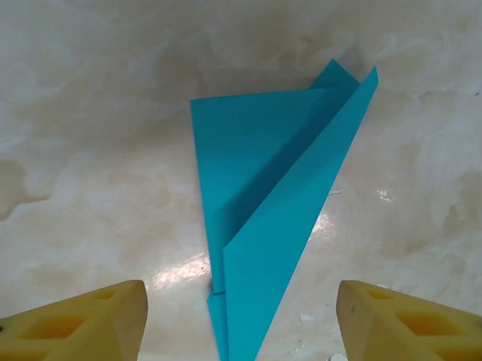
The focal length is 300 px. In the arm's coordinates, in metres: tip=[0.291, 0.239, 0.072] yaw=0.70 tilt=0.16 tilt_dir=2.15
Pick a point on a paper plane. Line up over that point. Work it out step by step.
Paper plane: pixel (271, 210)
Spot straight below the gripper: (240, 232)
Offset right in the picture ~ 0.014 m
Offset up in the picture ~ 0.009 m
Picture right, in the arm's axes = (cos(yaw), sin(yaw)) = (cos(0.70), sin(0.70)) = (0.765, 0.644)
Picture up, in the arm's axes = (-sin(yaw), cos(yaw)) = (-0.644, 0.765)
Move = offset right * picture right + offset up * picture up = 0.014 * (0.765, 0.644) + 0.009 * (-0.644, 0.765) = (0.005, 0.016) m
Goal = tip + move = (0.291, 0.239) + (0.005, 0.016) = (0.296, 0.255) m
Distance to move = sqrt(0.005**2 + 0.016**2) = 0.017 m
Lined up already (within 0.02 m)? 0.017 < 0.02, so yes
